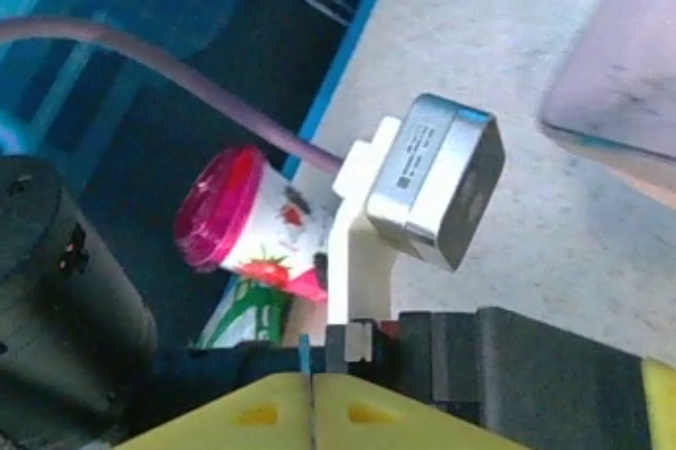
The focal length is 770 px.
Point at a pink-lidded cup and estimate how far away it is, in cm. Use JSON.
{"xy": [242, 221], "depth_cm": 51.1}
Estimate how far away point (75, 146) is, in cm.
75.7
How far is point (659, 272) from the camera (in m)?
0.314
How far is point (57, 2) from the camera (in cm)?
76.3
